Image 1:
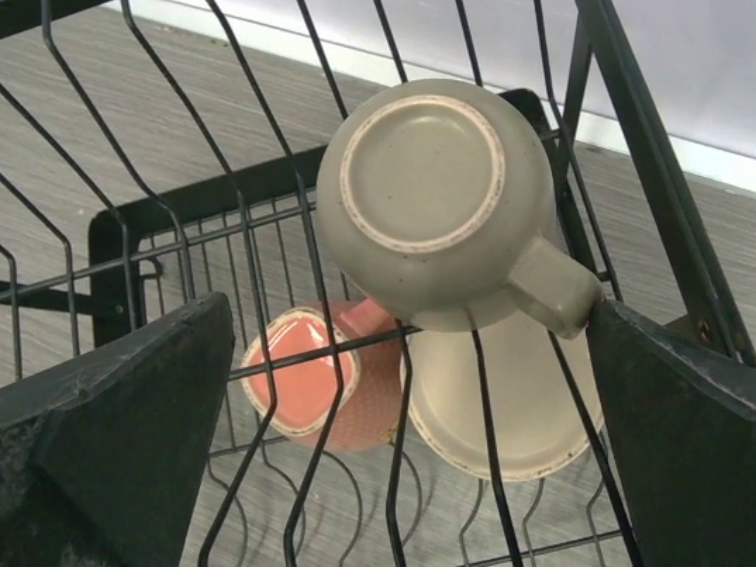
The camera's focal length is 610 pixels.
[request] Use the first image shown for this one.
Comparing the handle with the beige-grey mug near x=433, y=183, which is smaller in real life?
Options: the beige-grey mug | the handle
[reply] the handle
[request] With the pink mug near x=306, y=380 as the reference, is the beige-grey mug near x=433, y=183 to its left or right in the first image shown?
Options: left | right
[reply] right
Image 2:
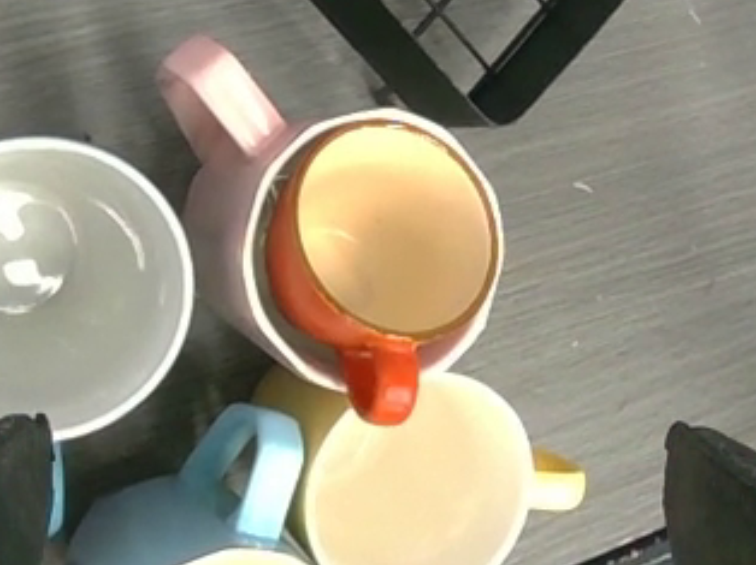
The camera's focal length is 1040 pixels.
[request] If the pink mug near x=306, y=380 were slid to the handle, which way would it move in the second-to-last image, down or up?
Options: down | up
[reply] up
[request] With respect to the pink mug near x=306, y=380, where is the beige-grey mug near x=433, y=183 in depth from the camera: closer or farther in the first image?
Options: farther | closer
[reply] closer
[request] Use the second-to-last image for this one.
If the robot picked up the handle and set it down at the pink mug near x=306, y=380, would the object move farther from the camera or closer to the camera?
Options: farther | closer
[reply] farther
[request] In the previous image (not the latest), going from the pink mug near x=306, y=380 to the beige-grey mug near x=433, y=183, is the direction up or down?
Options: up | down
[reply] up
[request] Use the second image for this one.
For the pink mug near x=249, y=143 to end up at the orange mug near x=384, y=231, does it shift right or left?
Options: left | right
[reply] right
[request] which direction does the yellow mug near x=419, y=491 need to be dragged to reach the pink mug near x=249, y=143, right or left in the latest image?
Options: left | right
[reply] left
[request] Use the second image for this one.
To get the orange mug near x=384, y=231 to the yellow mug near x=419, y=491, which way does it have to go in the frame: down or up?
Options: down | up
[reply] down
